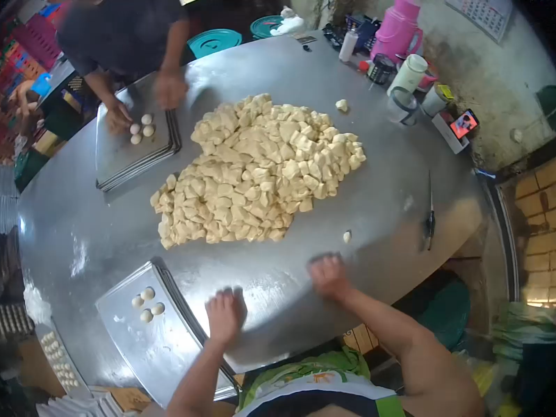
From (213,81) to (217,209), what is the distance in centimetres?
51.8

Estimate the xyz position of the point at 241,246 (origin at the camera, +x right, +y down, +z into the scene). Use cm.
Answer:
(-10.0, 10.5, 57.8)

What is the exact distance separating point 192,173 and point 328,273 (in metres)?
0.456

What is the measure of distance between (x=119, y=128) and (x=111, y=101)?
0.516ft

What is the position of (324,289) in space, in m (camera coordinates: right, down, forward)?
(0.124, 0.210, 0.520)

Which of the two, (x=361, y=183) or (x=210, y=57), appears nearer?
(x=361, y=183)

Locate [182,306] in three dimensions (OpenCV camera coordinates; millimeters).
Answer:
(-266, 280, 516)

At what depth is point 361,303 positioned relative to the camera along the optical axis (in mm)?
460

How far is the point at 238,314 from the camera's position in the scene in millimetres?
500

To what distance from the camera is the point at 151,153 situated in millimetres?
584

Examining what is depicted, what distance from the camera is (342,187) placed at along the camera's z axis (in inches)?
24.34

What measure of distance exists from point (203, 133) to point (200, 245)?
336mm

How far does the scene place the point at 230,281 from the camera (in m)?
0.559

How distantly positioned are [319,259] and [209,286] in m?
0.317

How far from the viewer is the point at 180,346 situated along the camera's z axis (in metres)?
0.477

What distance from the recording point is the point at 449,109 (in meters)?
0.630

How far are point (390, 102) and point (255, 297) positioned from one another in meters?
0.779

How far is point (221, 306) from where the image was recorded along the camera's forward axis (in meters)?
0.494

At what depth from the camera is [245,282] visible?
1.826 ft
